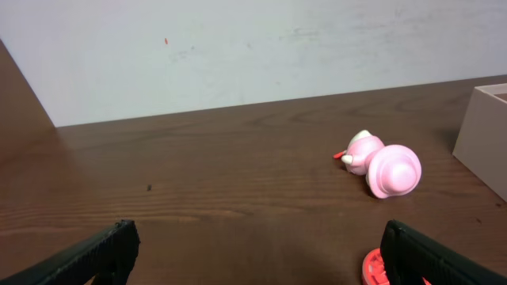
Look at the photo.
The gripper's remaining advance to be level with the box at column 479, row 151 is 21.9 centimeters.
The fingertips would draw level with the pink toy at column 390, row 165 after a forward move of 18.3 centimeters.
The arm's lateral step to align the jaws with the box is 28.8 centimeters right.
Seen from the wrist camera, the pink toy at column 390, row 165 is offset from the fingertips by 15.5 centimeters right.
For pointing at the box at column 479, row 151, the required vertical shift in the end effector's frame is down.
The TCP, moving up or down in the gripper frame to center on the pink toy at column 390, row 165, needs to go 8.0 centimeters down.
